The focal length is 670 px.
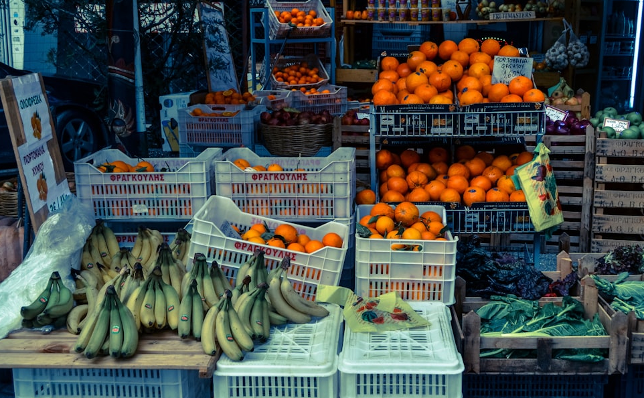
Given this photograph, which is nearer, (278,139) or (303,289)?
(303,289)

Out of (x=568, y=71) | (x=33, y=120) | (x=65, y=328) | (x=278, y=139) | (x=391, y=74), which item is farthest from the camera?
(x=568, y=71)

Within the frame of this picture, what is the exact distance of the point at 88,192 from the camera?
4.71 meters

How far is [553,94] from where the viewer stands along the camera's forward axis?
7.76m

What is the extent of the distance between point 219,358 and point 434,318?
1.18 m

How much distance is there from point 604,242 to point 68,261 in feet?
15.3

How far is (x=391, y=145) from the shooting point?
222 inches

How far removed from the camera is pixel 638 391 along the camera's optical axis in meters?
3.66

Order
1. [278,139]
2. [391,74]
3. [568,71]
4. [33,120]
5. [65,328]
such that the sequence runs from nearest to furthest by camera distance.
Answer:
[65,328] → [33,120] → [391,74] → [278,139] → [568,71]

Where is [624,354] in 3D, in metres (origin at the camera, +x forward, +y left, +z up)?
(3.46, -1.56, -0.80)

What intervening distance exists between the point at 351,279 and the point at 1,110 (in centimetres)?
607

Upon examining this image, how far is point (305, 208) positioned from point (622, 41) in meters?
7.89

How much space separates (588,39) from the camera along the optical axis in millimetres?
10261

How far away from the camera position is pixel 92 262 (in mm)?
4359

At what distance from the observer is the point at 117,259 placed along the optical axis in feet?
14.1

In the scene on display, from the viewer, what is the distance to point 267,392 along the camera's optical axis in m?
3.17

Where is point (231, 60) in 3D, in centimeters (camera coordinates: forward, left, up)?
(1080, 146, 222)

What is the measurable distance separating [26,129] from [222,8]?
6973 millimetres

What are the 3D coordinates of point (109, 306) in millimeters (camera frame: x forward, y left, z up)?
(3304, 1041, -526)

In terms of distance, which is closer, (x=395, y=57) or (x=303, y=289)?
(x=303, y=289)

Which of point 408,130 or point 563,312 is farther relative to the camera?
point 408,130

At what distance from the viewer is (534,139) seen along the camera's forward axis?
21.7ft

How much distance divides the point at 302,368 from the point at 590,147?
4.11 m
